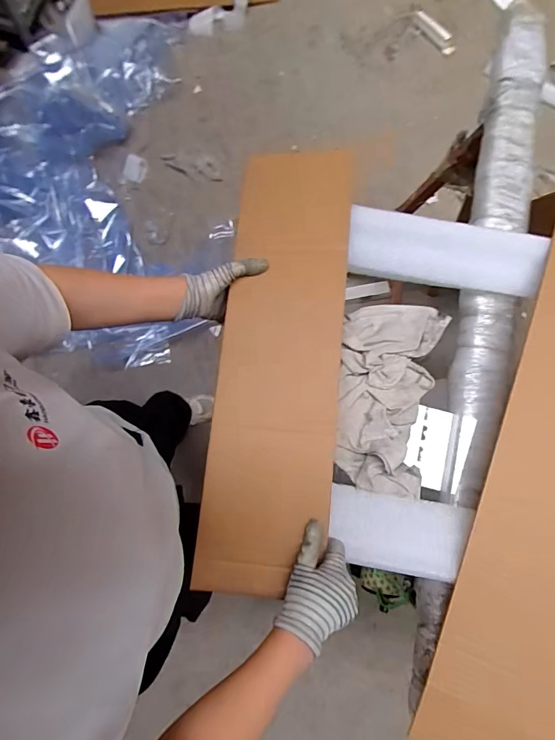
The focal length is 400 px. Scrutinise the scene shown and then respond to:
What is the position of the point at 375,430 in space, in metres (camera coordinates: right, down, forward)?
(0.138, 0.084, 0.565)

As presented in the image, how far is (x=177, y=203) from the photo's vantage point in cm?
164.6

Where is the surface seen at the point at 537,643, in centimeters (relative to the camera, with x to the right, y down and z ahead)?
(32.7, 34.3, 50.8)

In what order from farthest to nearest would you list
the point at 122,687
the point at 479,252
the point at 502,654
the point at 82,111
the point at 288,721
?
1. the point at 82,111
2. the point at 288,721
3. the point at 479,252
4. the point at 502,654
5. the point at 122,687

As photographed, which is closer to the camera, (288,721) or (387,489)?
(387,489)

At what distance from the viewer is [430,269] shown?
62.1 centimetres

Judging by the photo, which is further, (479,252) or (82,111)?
(82,111)

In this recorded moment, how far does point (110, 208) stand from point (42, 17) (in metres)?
0.937

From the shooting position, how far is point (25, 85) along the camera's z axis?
60.60 inches

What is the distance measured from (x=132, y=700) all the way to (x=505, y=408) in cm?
57.3

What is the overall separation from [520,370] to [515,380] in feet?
0.055

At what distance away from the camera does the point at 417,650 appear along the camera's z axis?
0.567 m

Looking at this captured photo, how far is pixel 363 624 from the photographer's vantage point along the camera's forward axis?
134.1 cm

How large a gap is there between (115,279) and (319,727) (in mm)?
1484

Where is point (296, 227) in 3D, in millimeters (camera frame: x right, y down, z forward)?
(28, -208, 592)

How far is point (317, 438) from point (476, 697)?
1.173ft

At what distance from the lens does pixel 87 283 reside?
475mm

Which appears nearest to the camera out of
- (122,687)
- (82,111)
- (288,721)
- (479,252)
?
(122,687)

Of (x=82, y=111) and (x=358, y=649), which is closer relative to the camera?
(x=358, y=649)

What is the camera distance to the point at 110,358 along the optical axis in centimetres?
147.5

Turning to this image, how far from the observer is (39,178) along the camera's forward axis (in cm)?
152.3

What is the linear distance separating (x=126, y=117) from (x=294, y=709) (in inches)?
88.21

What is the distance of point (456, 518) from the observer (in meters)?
0.545
